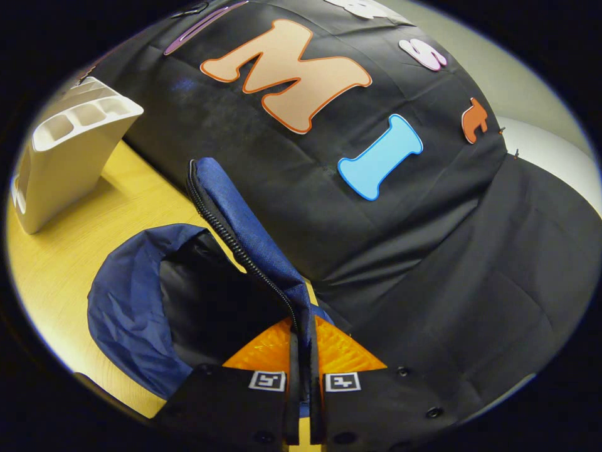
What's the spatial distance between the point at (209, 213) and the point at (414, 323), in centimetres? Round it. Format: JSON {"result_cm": 83}
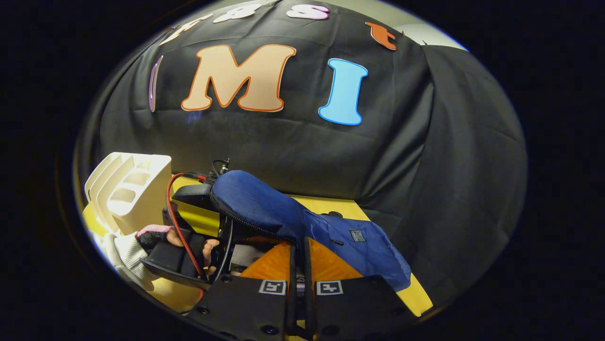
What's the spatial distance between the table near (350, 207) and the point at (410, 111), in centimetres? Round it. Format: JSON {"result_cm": 57}
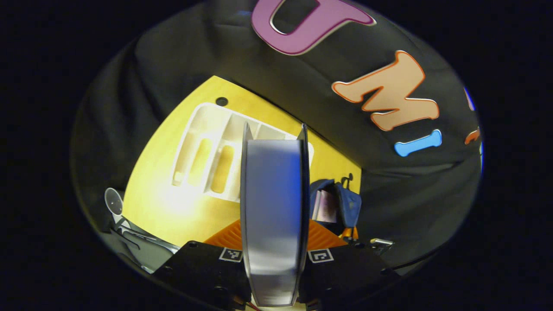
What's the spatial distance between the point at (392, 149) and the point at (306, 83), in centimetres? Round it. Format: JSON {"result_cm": 52}
